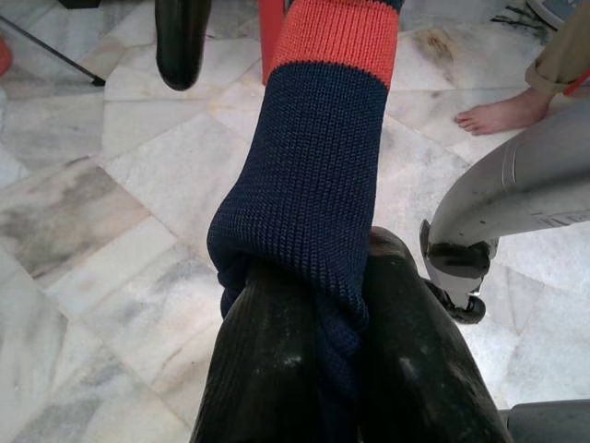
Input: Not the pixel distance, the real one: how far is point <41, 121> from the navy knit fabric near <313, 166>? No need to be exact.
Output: about 127 cm
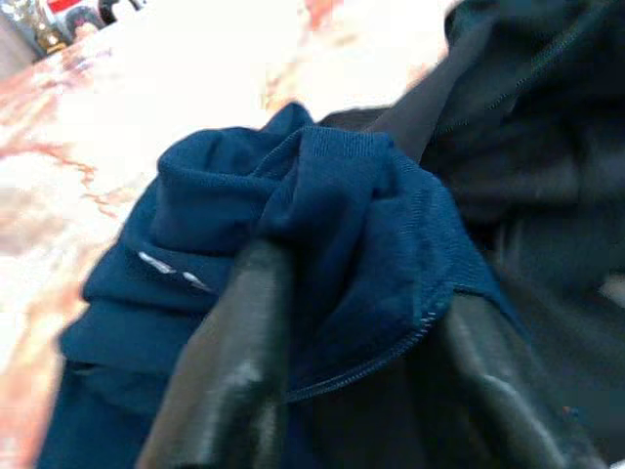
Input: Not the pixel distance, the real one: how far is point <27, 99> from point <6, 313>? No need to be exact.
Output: about 39 cm
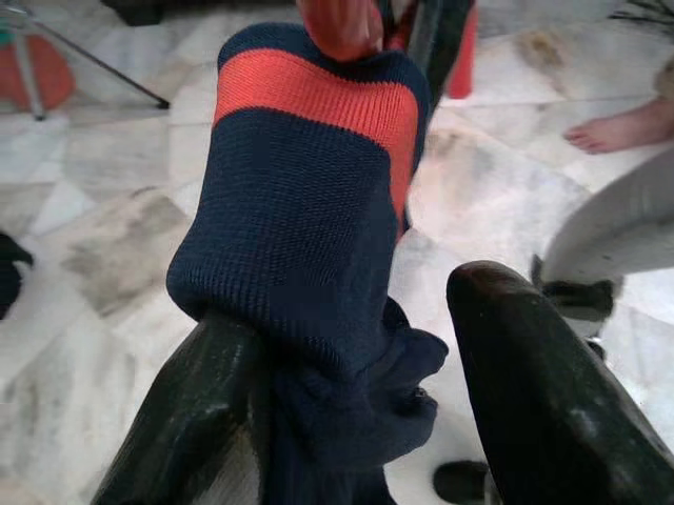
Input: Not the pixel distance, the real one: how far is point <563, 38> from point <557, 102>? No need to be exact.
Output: about 21 cm
